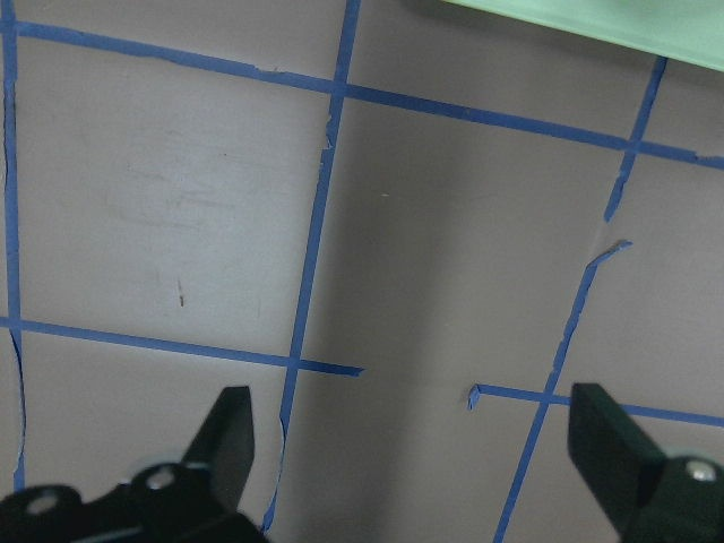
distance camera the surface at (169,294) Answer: approximately 0.448 m
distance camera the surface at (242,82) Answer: approximately 0.396 m
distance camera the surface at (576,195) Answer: approximately 0.438 m
